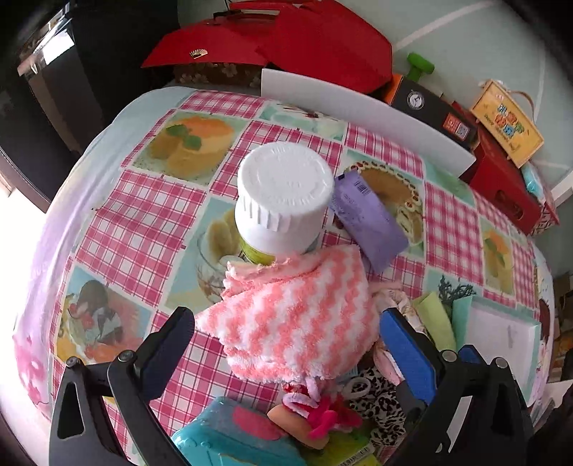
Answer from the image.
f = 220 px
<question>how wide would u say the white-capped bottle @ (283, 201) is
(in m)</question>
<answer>0.045 m</answer>
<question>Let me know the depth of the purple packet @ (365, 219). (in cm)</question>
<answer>20.5 cm</answer>
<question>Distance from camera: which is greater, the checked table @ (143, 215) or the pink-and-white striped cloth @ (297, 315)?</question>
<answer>the checked table</answer>
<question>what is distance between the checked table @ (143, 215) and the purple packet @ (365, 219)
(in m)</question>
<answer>0.227 m</answer>
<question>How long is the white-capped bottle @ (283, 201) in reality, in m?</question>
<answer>0.069 m</answer>
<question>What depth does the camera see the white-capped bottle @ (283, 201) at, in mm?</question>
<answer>102 mm</answer>
